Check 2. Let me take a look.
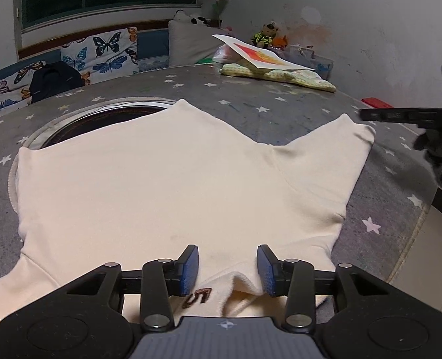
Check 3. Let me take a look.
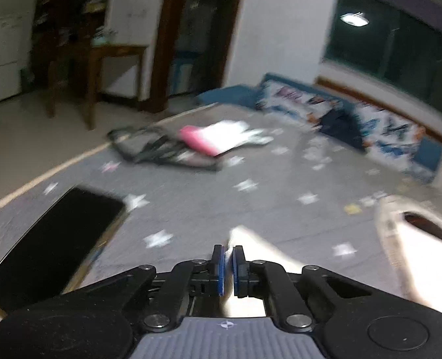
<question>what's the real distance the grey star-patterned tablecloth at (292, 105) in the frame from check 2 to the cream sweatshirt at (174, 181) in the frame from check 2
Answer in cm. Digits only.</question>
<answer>31.5</answer>
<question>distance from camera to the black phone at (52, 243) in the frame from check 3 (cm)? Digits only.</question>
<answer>17.2</answer>
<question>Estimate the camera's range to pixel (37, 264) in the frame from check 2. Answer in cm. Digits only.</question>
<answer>13.8</answer>
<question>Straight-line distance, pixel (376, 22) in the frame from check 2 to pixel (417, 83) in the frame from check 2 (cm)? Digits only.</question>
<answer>50.3</answer>
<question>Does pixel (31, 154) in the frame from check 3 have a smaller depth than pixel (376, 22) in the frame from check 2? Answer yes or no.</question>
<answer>No.</answer>
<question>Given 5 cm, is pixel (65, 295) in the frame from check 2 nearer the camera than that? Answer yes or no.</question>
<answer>No.</answer>
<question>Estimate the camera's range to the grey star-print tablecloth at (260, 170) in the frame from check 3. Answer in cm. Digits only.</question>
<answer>37.6</answer>
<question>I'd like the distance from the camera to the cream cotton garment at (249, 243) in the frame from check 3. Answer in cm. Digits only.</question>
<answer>21.9</answer>
